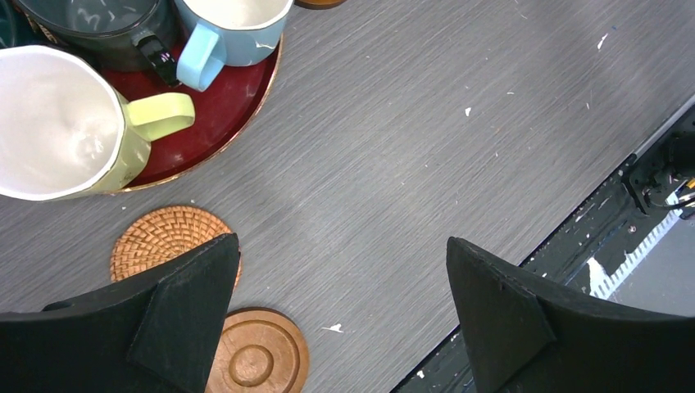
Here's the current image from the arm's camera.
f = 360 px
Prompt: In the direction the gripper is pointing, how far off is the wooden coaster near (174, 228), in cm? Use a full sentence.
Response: The approach depth from the fingertips to the wooden coaster near (174, 228) is about 9.9 centimeters.

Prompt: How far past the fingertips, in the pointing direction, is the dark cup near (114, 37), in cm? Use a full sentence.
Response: The axial distance from the jaws to the dark cup near (114, 37) is 14.0 centimeters.

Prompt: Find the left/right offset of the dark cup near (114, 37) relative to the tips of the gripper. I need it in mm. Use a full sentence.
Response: With respect to the gripper tips, the lateral displacement of the dark cup near (114, 37) is 146 millimeters to the left.

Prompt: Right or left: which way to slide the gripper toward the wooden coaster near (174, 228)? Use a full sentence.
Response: The side of the gripper that the wooden coaster near (174, 228) is on is the left.

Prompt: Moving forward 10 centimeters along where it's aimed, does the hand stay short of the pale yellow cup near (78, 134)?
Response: Yes.

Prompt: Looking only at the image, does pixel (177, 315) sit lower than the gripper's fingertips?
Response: Yes.

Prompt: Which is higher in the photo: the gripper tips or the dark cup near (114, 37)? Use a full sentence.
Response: In the photo, the dark cup near (114, 37) appears higher than the gripper tips.

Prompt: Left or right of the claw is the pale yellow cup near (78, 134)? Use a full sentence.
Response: The lateral correction needed for the pale yellow cup near (78, 134) is to the left.

